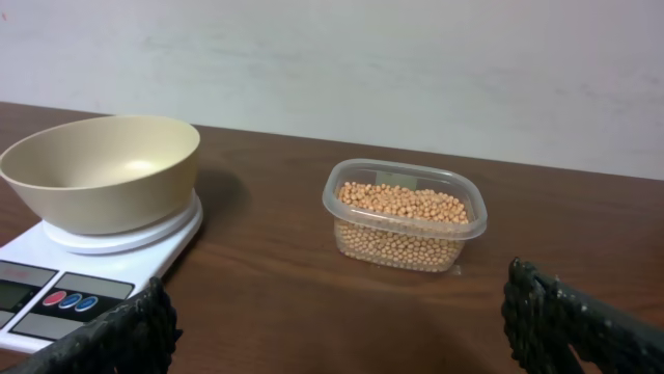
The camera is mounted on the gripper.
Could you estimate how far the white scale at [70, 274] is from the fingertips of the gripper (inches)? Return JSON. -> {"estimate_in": 11.7}
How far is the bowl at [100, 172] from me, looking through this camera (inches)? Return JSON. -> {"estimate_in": 14.9}
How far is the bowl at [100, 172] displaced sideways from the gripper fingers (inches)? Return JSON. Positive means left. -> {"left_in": 10.3}
